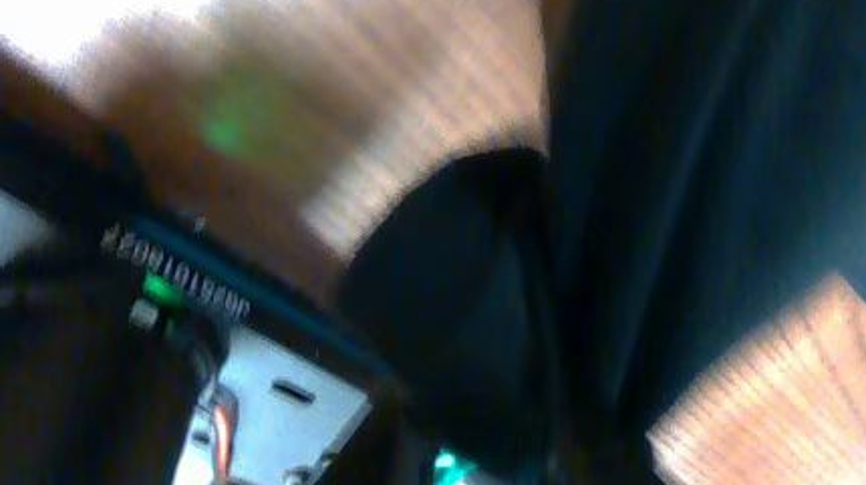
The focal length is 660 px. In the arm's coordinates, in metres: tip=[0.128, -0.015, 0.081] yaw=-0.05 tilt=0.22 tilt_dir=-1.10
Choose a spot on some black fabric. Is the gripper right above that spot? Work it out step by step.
Black fabric: pixel (838, 101)
Spot straight below the gripper: (445, 62)
Gap right in the image ≈ 0.109 m
Gap up in the image ≈ -0.012 m
Image right, in the arm's axes = (cos(yaw), sin(yaw)) = (cos(-0.05), sin(-0.05)) = (0.999, -0.050)
Image up, in the arm's axes = (-sin(yaw), cos(yaw)) = (0.050, 0.999)
Move = gap right × image right + gap up × image up = 0.109 × (0.999, -0.050) + (-0.012) × (0.050, 0.999) = (0.108, -0.017) m
Target = tip + move = (0.128, -0.015) + (0.108, -0.017) = (0.236, -0.032) m
Length of the move = √(0.108² + (-0.017)²) = 0.109 m
Lined up (within 0.02 m)? 0.109 ≥ 0.02, so no
